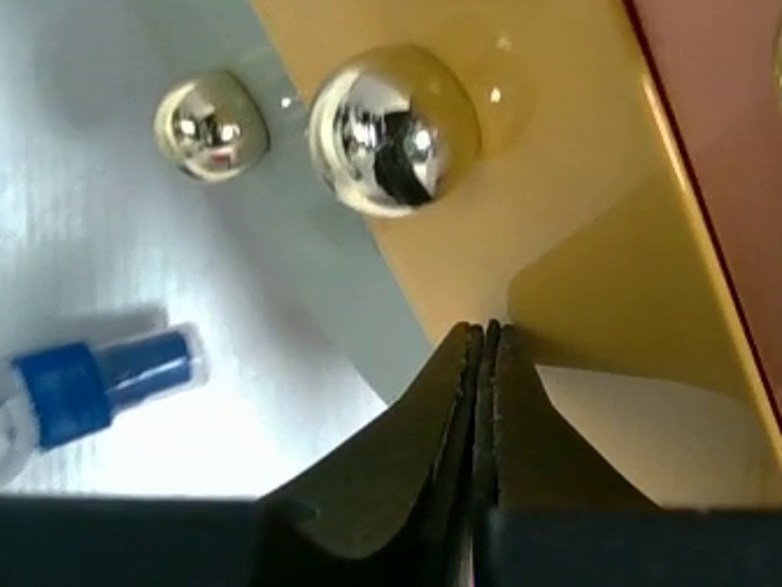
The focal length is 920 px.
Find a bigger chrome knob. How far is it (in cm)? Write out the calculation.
Position in the image: (394, 129)
Endpoints: (317, 171), (463, 93)
Size in the image = √((463 − 317)² + (171 − 93)²) = 166 px
Real size ≈ 2.1 cm
Distance from the camera = focal length × real size ÷ size in the image = 920 × 2.1 ÷ 166 = 11.6 cm
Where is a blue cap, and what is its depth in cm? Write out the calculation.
Position in the image: (80, 385)
Endpoints: (31, 404), (194, 348)
Size in the image = √((194 − 31)² + (404 − 348)²) = 172 px
Real size ≈ 3.8 cm
Distance from the camera = focal length × real size ÷ size in the image = 920 × 3.8 ÷ 172 = 20.3 cm
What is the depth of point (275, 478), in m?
0.259
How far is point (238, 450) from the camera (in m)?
0.252
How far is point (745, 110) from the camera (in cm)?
9.4
